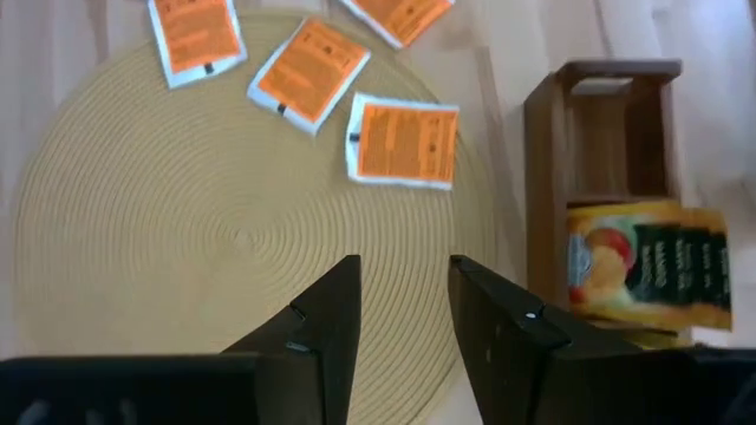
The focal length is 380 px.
Input: If the white packet seen at [431, 117] were knocked directly away from the orange-red packet seen at [195, 24], would it slide toward the right or left edge of the picture?
Output: right
Input: In image coordinates where x increases rightward, what sign, negative or positive, does the horizontal displacement from the white packet seen at [431, 117] to the orange-red packet seen at [195, 24] have?
Output: negative
